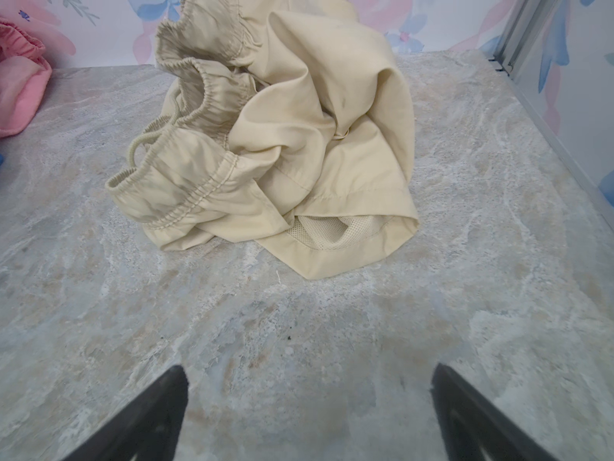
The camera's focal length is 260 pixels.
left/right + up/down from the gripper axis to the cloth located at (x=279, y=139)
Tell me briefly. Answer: It's 2.1 cm left and 5.9 cm up.
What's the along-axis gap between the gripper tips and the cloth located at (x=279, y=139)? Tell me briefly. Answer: It's 13.2 cm.
